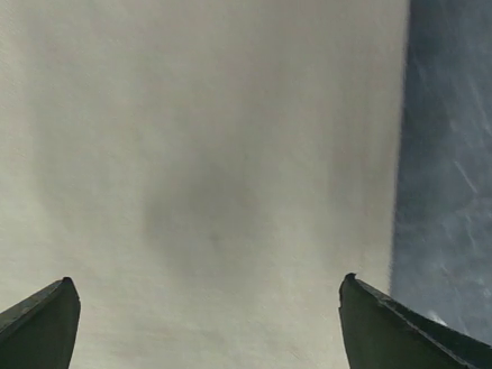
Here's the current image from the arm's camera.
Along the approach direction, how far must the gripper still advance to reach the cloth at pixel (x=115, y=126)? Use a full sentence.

Ignoring sideways offset, the cloth at pixel (x=115, y=126) is ahead of the fingertips along the gripper's pointing direction by 0.059 m.

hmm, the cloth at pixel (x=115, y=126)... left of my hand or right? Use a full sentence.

The lateral correction needed for the cloth at pixel (x=115, y=126) is to the left.

